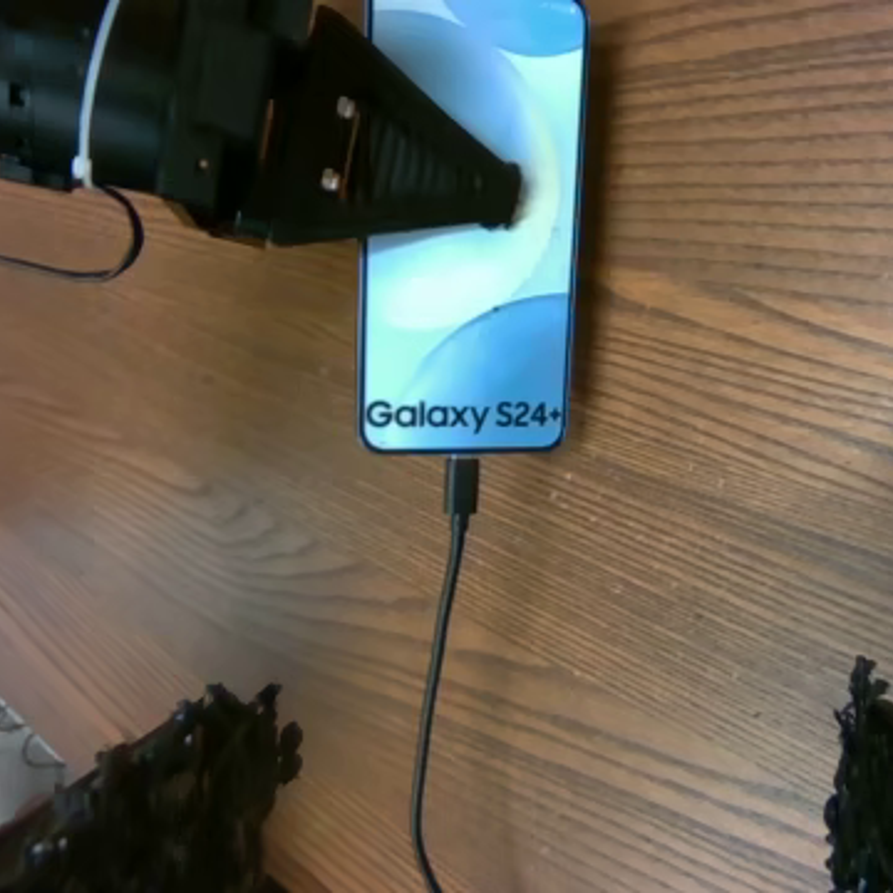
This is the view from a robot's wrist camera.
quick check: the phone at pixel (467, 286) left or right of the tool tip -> Left.
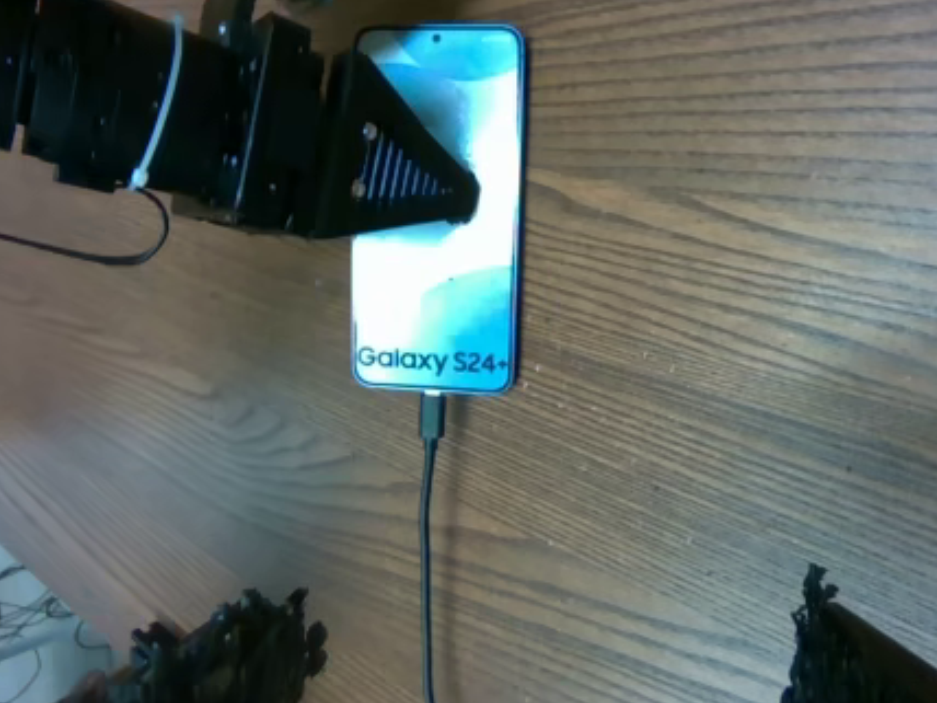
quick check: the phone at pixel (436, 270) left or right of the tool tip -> Left.
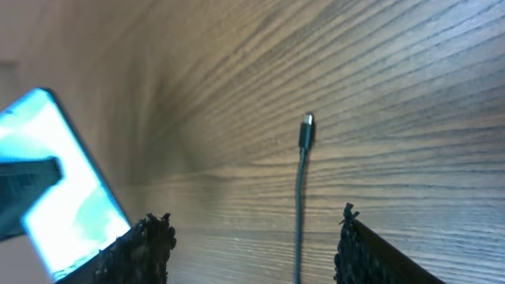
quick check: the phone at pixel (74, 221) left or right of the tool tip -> Left.
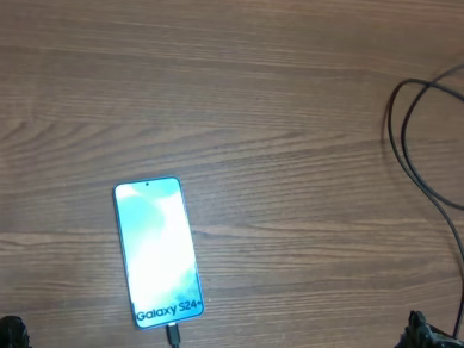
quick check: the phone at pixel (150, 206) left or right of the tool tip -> Left.
